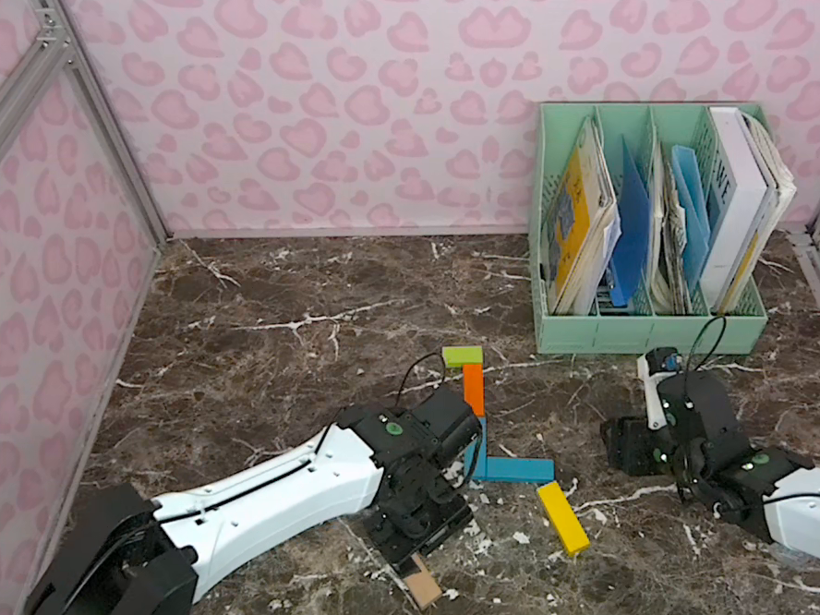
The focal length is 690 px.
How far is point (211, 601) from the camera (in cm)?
84.1
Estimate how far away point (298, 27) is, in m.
0.986
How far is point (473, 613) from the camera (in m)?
0.830
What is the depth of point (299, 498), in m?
0.518
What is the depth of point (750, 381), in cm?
103.5
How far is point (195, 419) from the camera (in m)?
1.002
